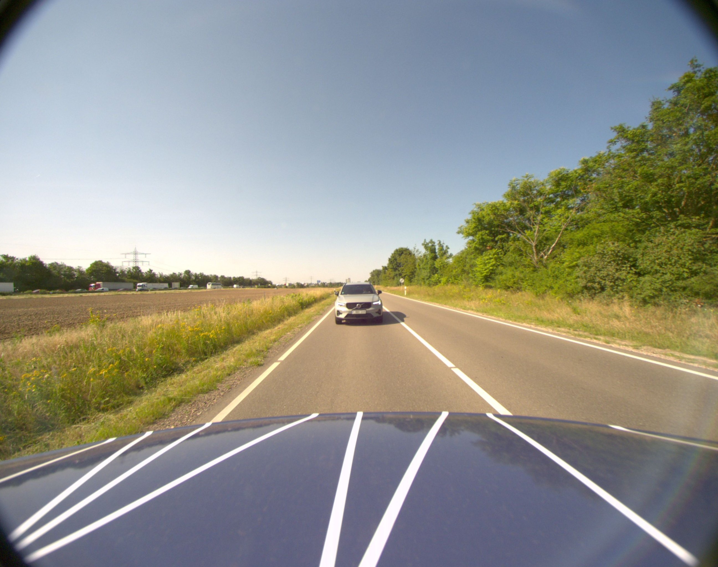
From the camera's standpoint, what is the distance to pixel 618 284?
29.6 feet

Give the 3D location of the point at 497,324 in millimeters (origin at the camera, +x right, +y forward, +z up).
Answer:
(5038, 9281, -1417)

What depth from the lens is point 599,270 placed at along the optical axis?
955cm

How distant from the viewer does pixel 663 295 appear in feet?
24.4

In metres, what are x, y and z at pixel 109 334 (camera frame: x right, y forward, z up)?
(-6.23, 6.26, -1.21)

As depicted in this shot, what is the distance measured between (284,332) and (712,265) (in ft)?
43.4

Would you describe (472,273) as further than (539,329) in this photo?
Yes

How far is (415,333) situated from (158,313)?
14.9 metres

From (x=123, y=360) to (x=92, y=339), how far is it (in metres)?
1.61

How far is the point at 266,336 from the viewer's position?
28.7 feet

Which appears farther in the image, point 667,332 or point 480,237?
point 480,237

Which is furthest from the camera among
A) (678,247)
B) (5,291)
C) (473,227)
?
(5,291)

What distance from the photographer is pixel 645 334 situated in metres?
6.84

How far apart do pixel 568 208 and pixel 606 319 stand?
1248 cm

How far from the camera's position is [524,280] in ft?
48.0

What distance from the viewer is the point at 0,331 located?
29.1 ft

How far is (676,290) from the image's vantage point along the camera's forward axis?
7124 mm

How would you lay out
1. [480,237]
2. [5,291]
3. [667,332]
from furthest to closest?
[5,291], [480,237], [667,332]

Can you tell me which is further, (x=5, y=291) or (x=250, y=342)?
(x=5, y=291)

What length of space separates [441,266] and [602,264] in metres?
19.8

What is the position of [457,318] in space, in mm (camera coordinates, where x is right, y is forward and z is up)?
(4313, 11232, -1418)

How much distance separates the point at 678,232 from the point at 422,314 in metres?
8.93

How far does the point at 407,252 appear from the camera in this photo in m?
53.5
